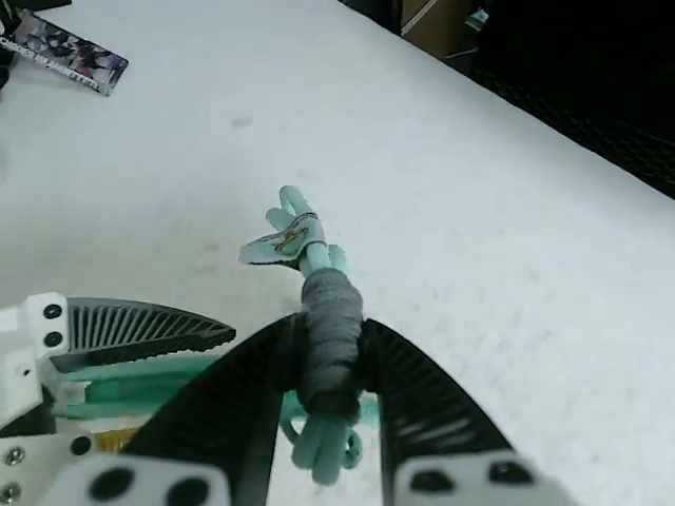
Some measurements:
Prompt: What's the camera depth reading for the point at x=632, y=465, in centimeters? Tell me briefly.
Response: Close to 35.0 cm.

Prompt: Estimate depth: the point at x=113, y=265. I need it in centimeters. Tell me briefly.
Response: It's about 39.4 cm away.

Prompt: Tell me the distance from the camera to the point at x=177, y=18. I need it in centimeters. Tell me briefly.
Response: Looks like 52.8 cm.

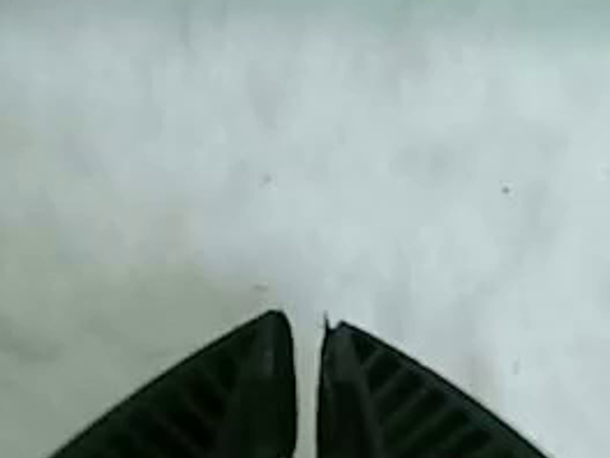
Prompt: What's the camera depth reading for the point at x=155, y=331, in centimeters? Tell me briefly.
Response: Close to 16.3 cm.

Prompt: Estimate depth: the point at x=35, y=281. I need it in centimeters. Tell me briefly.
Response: It's about 16.4 cm away.

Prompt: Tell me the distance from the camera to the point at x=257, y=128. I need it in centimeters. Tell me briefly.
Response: Looks like 16.7 cm.

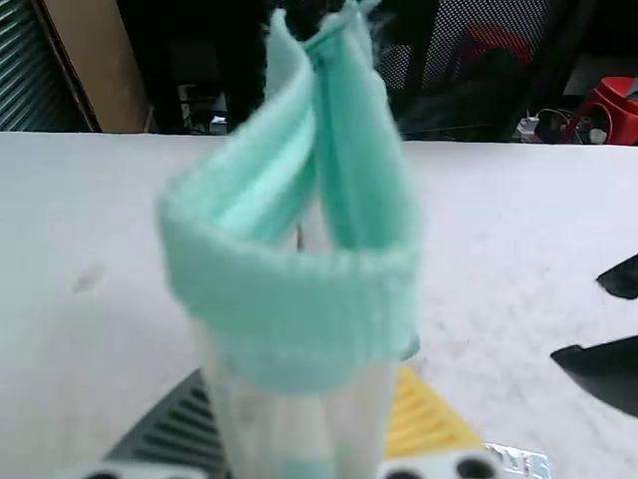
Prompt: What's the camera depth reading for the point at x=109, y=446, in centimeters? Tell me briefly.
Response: Close to 23.8 cm.

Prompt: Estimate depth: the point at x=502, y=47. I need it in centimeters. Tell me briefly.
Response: It's about 56.9 cm away.

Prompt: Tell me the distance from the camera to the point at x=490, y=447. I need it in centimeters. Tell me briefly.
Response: Looks like 24.8 cm.

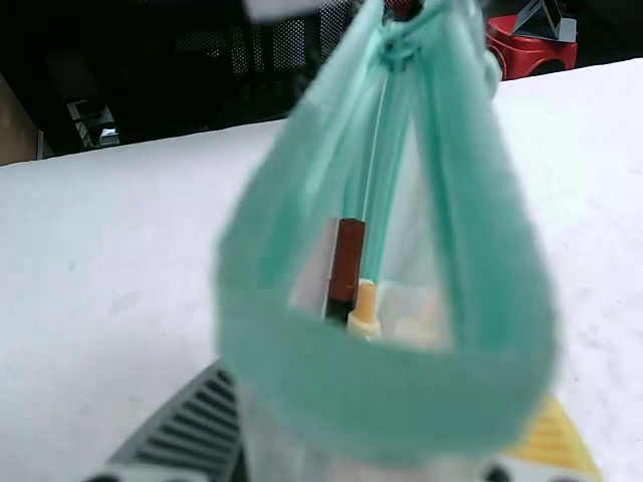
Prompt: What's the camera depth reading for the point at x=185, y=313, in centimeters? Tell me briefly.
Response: Close to 30.6 cm.

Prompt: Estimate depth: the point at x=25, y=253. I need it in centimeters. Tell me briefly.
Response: It's about 34.9 cm away.

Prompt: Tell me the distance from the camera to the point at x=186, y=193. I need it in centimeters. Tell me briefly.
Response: Looks like 40.0 cm.

